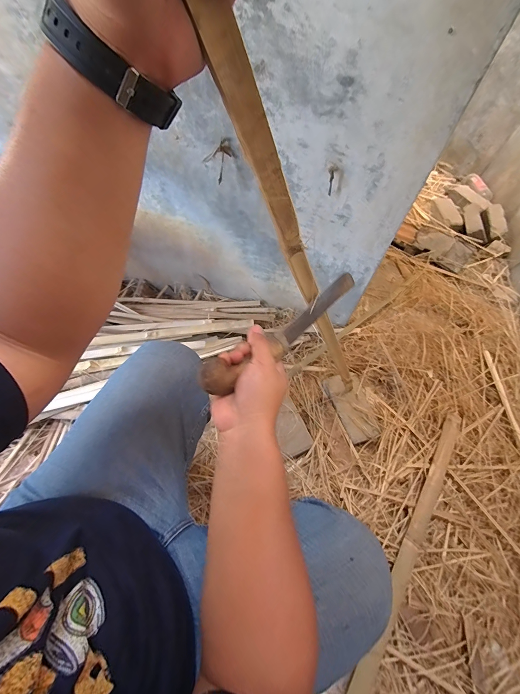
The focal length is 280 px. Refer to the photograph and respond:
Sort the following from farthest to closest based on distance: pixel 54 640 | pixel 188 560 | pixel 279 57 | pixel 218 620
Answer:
pixel 279 57 > pixel 188 560 > pixel 218 620 > pixel 54 640

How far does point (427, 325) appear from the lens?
1015 millimetres

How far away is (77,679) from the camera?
0.666 ft

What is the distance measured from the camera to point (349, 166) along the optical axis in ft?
1.931

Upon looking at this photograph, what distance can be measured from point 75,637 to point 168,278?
3.222ft

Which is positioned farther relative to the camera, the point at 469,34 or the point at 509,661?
the point at 509,661

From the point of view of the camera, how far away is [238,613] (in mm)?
246

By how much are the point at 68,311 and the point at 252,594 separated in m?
0.281

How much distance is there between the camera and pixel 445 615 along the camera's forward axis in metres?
0.619

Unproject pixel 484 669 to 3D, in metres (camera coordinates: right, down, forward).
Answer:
(0.470, 0.675, 0.597)

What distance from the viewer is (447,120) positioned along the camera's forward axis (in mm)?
483

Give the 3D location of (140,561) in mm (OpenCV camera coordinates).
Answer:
(-130, 232, 308)

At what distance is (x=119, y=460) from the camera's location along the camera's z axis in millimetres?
421

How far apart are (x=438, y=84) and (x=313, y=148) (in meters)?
0.218

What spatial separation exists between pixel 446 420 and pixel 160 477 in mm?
768

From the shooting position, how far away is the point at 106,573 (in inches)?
10.70

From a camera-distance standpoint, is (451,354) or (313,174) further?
(451,354)

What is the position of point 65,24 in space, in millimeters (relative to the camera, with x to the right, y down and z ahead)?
(-100, -166, 146)

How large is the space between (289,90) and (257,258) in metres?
0.401

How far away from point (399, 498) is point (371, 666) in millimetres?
319

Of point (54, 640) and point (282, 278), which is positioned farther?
point (282, 278)

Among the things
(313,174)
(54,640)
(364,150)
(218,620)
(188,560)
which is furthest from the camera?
(313,174)

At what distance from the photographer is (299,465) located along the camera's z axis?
784mm
